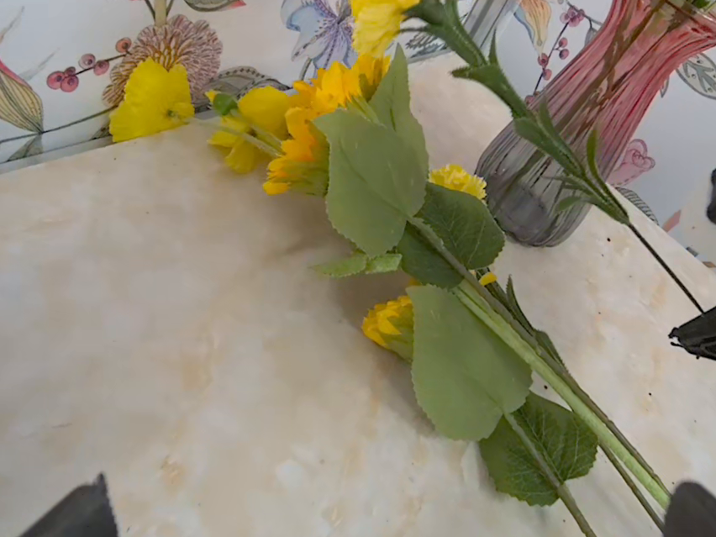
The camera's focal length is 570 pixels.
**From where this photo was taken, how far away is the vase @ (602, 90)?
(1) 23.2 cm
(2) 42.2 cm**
(2)

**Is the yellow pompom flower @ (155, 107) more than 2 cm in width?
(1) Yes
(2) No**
(1)

